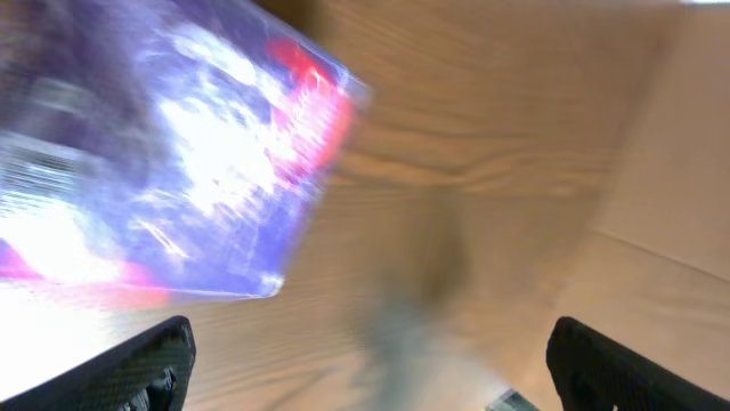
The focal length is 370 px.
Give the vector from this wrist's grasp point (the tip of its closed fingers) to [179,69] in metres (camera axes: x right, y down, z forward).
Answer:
(-0.091, -0.100, 0.084)

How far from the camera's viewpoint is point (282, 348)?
298 mm

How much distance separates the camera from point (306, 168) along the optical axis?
24.9 cm

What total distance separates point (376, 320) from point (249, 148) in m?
0.228

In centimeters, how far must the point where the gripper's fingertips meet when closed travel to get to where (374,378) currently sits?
35.3

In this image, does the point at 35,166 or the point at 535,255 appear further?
the point at 535,255

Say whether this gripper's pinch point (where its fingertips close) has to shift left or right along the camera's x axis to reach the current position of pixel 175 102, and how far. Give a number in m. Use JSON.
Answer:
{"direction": "left", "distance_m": 0.095}

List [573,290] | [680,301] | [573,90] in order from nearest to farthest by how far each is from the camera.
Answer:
[573,90]
[680,301]
[573,290]

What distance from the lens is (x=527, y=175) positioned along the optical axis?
474mm

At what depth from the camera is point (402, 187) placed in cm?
32.1

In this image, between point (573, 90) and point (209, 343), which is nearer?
point (209, 343)

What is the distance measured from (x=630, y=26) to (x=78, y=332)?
689 millimetres

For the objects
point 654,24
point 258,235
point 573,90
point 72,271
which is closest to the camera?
point 72,271

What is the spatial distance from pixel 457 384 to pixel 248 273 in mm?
473

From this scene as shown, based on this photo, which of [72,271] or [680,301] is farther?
[680,301]

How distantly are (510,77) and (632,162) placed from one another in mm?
469

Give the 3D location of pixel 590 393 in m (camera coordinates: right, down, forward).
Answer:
(0.049, 0.041, 0.081)

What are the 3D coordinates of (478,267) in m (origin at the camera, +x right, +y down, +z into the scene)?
(0.143, 0.080, 0.478)

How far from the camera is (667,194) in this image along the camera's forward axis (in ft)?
2.103

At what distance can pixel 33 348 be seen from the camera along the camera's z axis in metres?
0.183

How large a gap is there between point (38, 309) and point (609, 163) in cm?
80.7

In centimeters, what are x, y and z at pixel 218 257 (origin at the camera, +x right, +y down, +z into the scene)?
(-9.3, 3.2, 23.1)

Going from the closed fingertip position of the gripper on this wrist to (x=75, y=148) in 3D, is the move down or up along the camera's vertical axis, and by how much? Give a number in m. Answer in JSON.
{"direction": "up", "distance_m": 0.059}

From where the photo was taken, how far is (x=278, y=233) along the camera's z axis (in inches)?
9.98

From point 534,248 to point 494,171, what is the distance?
23.8cm

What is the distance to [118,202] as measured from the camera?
0.183m

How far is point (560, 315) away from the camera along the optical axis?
0.761 metres
